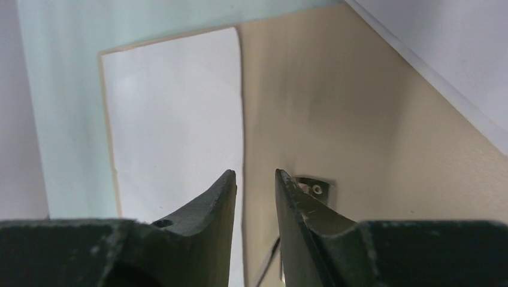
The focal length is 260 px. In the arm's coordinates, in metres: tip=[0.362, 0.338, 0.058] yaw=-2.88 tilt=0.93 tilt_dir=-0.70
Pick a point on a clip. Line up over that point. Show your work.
Clip: at (312, 186)
Where the gripper would land: (284, 159)
Offset right in the picture ≈ 0.021 m
Offset up in the picture ≈ -0.015 m
Picture right, in the arm's axes = (cos(yaw), sin(yaw)) = (cos(-2.88), sin(-2.88)) = (-0.966, -0.259)
Picture up, in the arm's axes = (-sin(yaw), cos(yaw)) = (0.259, -0.966)
Move = offset right * picture right + offset up * picture up = 0.021 * (-0.966, -0.259) + (-0.015) * (0.259, -0.966) = (-0.024, 0.009) m
Goal = tip + move = (0.362, 0.338) + (-0.024, 0.009) = (0.338, 0.347) m
Length of the move = sqrt((-0.024)^2 + 0.009^2) = 0.026 m
Lined up to begin with (within 0.02 m)? 0.026 >= 0.02, so no
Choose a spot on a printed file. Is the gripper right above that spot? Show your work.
Printed file: at (456, 47)
Where the gripper would land: (284, 159)
Offset right in the picture ≈ 0.089 m
Offset up in the picture ≈ 0.065 m
Picture right, in the arm's axes = (cos(yaw), sin(yaw)) = (cos(-2.88), sin(-2.88)) = (-0.966, -0.259)
Picture up, in the arm's axes = (-sin(yaw), cos(yaw)) = (0.259, -0.966)
Move = offset right * picture right + offset up * picture up = 0.089 * (-0.966, -0.259) + 0.065 * (0.259, -0.966) = (-0.069, -0.086) m
Goal = tip + move = (0.362, 0.338) + (-0.069, -0.086) = (0.293, 0.252) m
Length of the move = sqrt((-0.069)^2 + (-0.086)^2) = 0.110 m
Lined up (within 0.02 m)? 0.110 >= 0.02, so no
